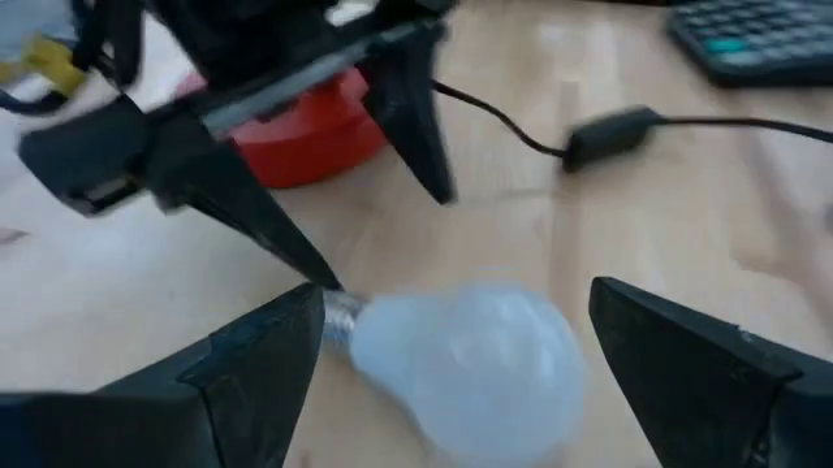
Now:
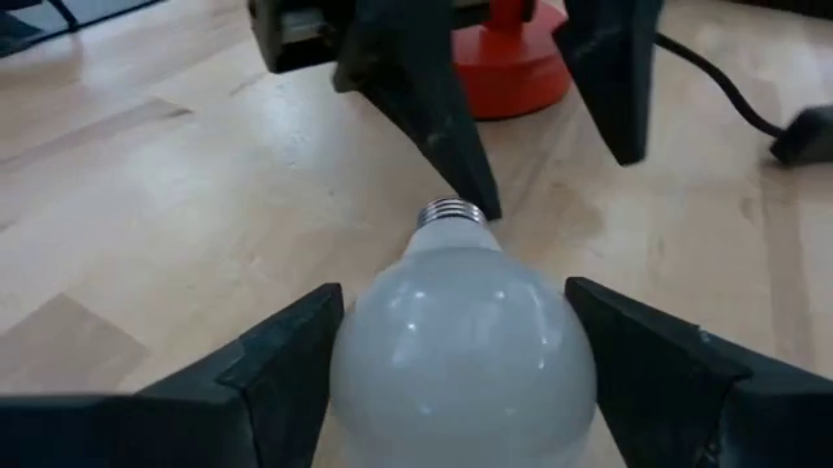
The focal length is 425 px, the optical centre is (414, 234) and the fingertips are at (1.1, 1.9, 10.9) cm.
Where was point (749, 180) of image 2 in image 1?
[542, 191]
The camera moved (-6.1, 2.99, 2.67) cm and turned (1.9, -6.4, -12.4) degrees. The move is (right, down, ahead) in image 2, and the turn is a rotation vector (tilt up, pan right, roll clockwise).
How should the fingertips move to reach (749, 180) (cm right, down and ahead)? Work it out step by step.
In image 1: (542, 191)
Lens distortion: small
Without the rotation = (542, 191) rotated by (-1.9, 6.4, 12.4) degrees = (600, 238)
Shift in x = 600 - 749 = -149 px
Pixels from centre = 600 - 414 = 186 px
Depth = (focal length · move right - pixels from centre · move ahead) / shift = (425 · (-6.1) - 186 · 2.67) / (-149) = (-2592.5 - 496.62) / (-149) = -3089.12 / (-149) = 20.7 cm
Right of the camera ≈ 16.5 cm
Down from the camera ≈ -2.7 cm
From the fingertips = (right, down, depth) - fingertips = (16.5, -2.7, 20.7) - (1.1, 1.9, 10.9) = (15.4, -4.6, 9.8) cm
Between the fingers? no
